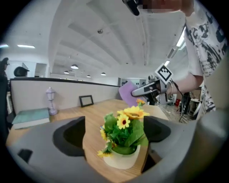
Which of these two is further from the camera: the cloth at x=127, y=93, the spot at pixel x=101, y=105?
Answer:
The spot at pixel x=101, y=105.
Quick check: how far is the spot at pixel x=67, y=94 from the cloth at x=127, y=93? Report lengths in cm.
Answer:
49.2 centimeters.
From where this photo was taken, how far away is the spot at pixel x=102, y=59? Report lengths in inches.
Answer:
174.3 inches.
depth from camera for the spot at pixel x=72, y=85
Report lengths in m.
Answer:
0.418 meters.
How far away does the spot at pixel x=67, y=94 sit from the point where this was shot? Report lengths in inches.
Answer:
15.0 inches.
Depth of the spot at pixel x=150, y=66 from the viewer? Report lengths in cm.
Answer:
426.5 centimeters.
